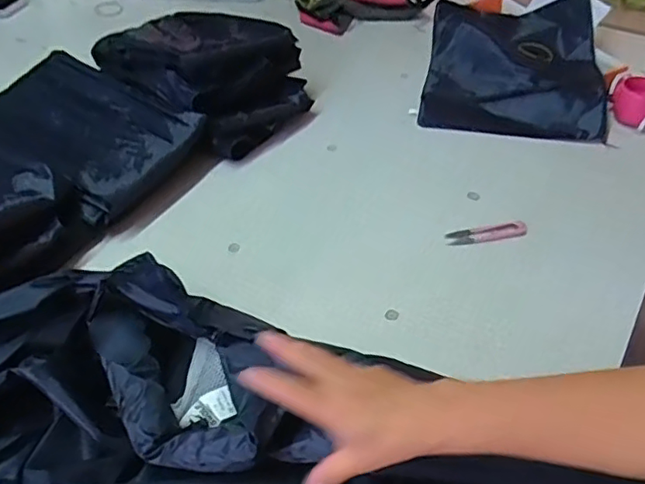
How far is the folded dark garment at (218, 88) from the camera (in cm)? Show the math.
Edges: (92, 58), (300, 58)
True size ≈ 31.1 cm
Size in pixels = 300 − 92 = 208 px
Focal length ≈ 580 px
Distance = focal length × true size / size in pixels = 580 × 31.1 / 208 = 86.7 cm
